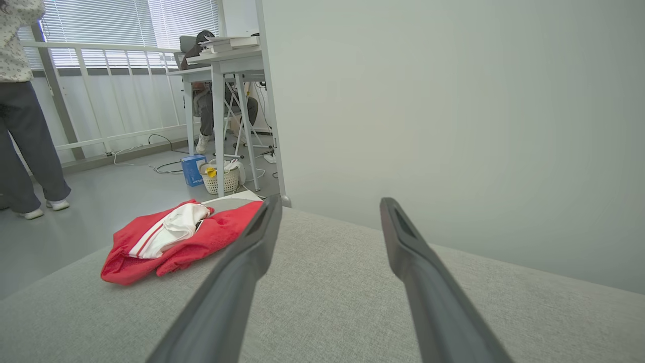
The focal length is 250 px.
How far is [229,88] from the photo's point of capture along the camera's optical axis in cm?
214.3

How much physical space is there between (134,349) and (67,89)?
2.652 meters

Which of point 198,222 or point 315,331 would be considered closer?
point 315,331

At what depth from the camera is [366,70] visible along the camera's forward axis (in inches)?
21.12

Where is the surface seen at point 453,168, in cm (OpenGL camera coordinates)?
(26.8, 2.3, -49.9)

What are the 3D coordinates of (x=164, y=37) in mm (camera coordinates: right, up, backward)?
(-1536, 1399, -2376)

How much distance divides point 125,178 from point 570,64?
2.348 m

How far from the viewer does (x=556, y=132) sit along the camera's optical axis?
0.390 m

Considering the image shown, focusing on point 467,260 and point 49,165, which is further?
point 49,165

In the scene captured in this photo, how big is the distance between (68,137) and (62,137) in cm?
5.0

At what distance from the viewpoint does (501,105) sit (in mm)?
419

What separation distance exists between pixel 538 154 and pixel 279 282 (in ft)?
1.537

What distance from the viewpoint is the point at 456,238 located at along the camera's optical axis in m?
0.539

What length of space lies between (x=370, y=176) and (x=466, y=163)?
0.212 meters

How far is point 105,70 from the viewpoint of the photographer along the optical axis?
2.050 m

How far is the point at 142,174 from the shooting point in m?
1.886

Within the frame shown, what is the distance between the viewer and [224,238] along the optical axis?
35.9 cm

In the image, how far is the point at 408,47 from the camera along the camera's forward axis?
1.551 ft

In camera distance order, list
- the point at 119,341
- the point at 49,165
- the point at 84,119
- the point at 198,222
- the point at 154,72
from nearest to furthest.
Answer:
1. the point at 119,341
2. the point at 198,222
3. the point at 49,165
4. the point at 84,119
5. the point at 154,72

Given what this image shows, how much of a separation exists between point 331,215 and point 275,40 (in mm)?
504

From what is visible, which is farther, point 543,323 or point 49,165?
point 49,165

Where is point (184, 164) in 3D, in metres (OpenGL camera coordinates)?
(-0.853, 0.099, -1.534)

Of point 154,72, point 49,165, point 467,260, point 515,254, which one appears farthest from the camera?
point 154,72
